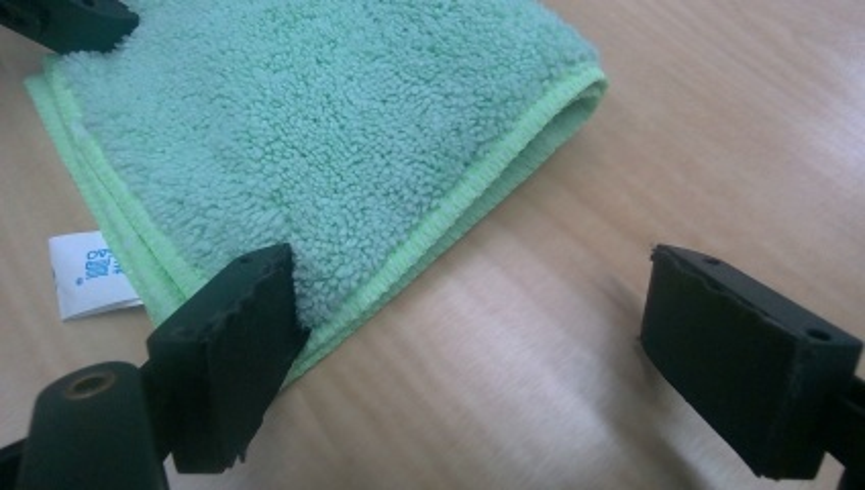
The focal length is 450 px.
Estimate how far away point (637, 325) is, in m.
0.102
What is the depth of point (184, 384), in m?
0.061
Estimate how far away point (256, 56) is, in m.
0.113
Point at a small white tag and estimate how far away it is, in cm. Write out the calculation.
Position in the image: (94, 288)
Edge pixels: (88, 233), (101, 312)
Apparent span = √((101 − 88)² + (312 − 233)²) = 80 px
Physical span ≈ 1.9 cm
Distance = focal length × physical span ÷ apparent span = 450 × 1.9 ÷ 80 = 10.7 cm
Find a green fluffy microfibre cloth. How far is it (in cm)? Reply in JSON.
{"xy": [331, 127], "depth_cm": 10.1}
